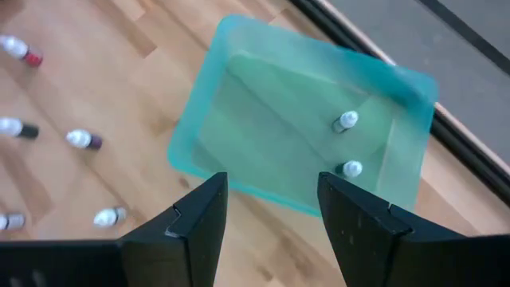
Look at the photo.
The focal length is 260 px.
To come at the white cap at <78, 136> from its side facing the gripper, should you approach it from its right or left, in the camera's view? -> Right.
If the gripper ignored the item closer to the image's bottom edge, which of the bottle at <14, 46> or the white cap at <78, 136> would it pick? -> The bottle.
